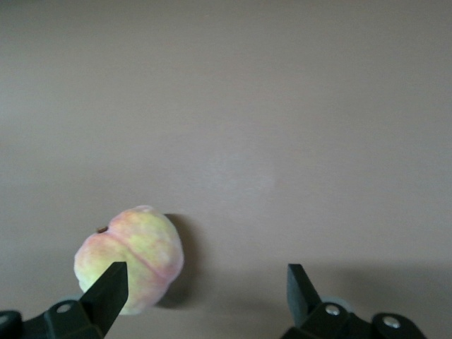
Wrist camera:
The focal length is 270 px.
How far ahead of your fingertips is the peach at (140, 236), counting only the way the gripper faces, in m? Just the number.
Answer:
0.028
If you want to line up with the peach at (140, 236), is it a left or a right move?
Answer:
left
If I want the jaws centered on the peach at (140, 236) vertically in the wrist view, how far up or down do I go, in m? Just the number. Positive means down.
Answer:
-0.010
